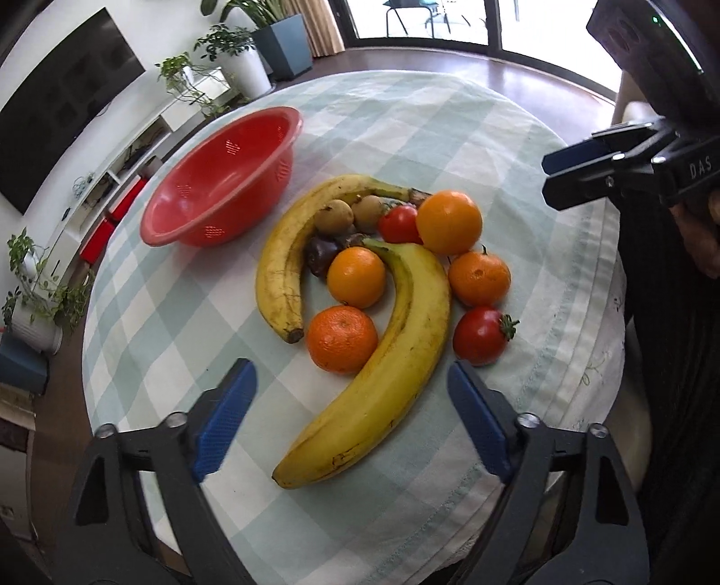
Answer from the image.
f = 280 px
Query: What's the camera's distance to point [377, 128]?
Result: The camera is 10.6 in from point [377, 128].
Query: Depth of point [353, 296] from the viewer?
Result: I'd say 6.2 in.
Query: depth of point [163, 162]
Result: It's about 62.9 in away.
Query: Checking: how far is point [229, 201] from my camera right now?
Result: It's 6.8 in away.
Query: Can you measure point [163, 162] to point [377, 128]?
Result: It comes to 83.2 in.
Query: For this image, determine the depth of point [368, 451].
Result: Roughly 4.8 in.
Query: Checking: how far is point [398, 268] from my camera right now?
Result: Point [398, 268] sits about 6.1 in away.
